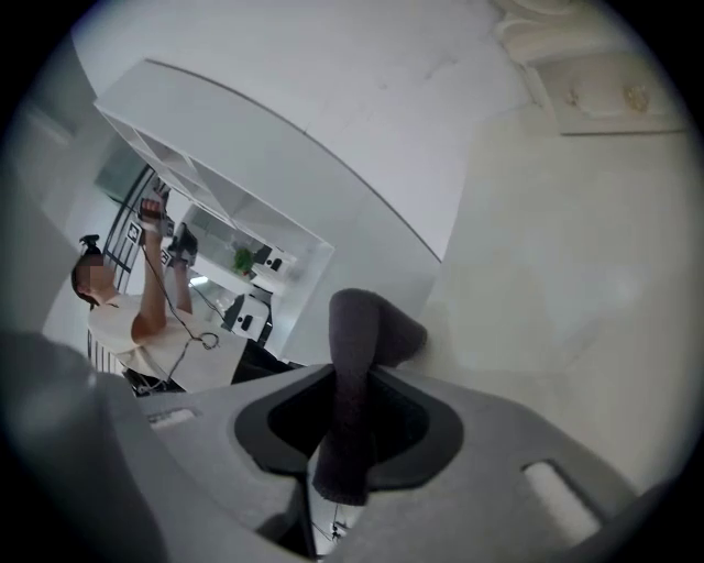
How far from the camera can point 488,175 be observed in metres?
0.141

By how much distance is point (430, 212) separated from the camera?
19.36 inches

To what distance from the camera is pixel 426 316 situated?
0.140 meters

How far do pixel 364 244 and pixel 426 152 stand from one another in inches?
12.19

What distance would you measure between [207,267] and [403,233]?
2499 mm

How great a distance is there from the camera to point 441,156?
0.301m

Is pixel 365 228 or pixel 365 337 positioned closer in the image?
pixel 365 337

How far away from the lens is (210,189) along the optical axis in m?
0.471

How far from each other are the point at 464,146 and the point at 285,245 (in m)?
1.013

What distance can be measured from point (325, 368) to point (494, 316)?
4.63 inches

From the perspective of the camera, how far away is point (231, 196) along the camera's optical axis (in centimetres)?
68.3

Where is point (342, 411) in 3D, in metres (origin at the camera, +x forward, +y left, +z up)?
(0.087, 0.007, -0.081)

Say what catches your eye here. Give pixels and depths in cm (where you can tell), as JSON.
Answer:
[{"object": "cloth", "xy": [354, 351], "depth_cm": 9.9}, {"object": "cream tabletop", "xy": [572, 254]}]

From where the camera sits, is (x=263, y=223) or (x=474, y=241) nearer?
(x=474, y=241)

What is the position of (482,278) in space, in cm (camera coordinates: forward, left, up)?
(11.2, -10.1, 0.2)

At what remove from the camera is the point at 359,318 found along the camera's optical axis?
0.347 feet

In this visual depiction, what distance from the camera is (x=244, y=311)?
5.324ft

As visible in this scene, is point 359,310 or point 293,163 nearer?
point 359,310
